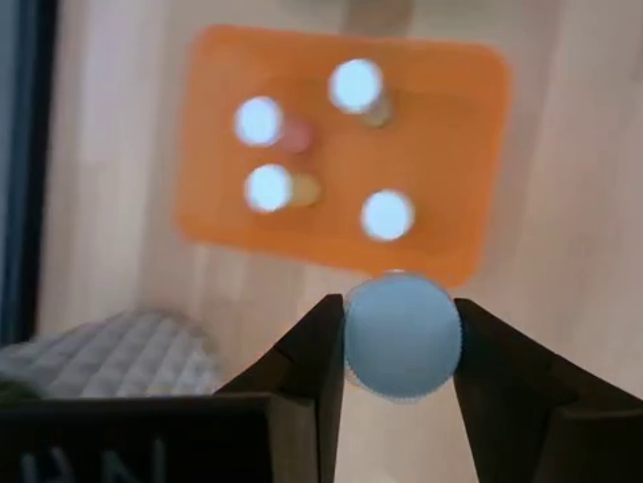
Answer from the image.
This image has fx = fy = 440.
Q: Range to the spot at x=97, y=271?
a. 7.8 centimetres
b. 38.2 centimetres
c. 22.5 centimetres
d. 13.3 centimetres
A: b. 38.2 centimetres
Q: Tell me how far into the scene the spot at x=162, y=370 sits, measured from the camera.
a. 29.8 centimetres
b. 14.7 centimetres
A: a. 29.8 centimetres
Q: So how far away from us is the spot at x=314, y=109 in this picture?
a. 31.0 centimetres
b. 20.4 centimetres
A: a. 31.0 centimetres
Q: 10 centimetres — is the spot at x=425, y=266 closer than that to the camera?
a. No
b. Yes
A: a. No
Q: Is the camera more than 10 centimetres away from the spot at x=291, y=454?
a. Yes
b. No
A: b. No
